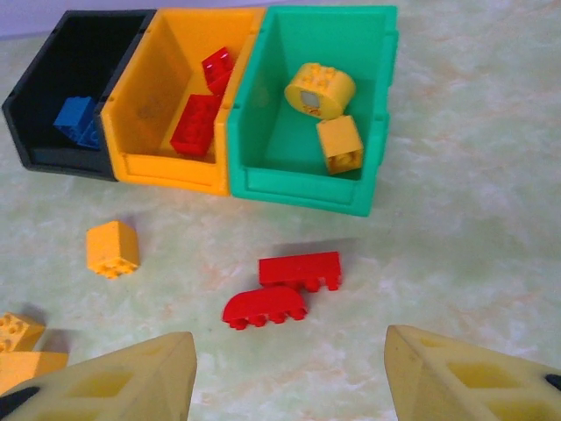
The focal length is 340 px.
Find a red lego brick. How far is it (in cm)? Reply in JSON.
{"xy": [307, 271], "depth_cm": 26.0}
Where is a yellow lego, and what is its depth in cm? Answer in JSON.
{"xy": [111, 243], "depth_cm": 30.0}
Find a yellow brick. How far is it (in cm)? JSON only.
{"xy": [20, 332], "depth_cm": 29.4}
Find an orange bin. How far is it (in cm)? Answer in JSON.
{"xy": [141, 113], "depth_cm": 33.7}
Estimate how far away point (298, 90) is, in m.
0.330
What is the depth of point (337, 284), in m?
0.269
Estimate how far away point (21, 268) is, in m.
0.344
